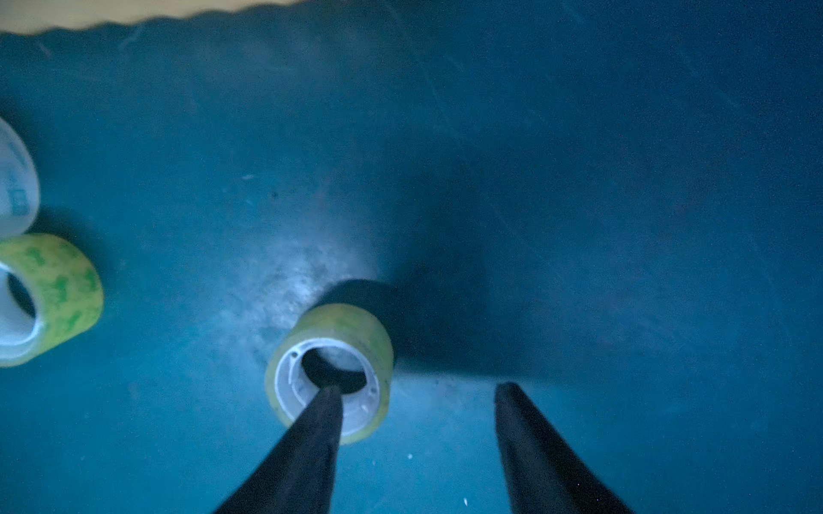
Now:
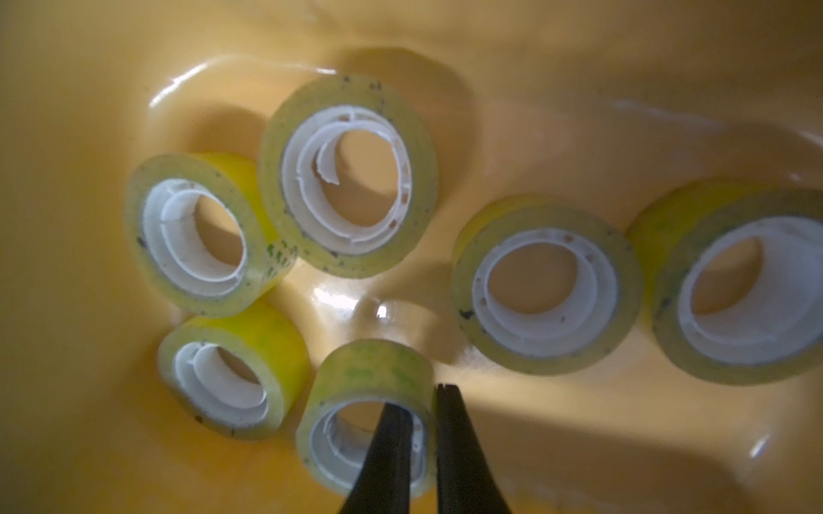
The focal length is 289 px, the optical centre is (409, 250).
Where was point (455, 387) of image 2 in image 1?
moved
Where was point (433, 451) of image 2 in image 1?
moved
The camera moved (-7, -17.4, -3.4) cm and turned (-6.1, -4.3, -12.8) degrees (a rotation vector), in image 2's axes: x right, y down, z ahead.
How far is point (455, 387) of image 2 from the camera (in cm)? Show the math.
Match in image 1: it moved, so can't triangulate
Estimated depth ≈ 9.1 cm
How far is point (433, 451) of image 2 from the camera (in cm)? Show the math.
Match in image 1: it moved, so can't triangulate
Estimated depth ≈ 8.1 cm
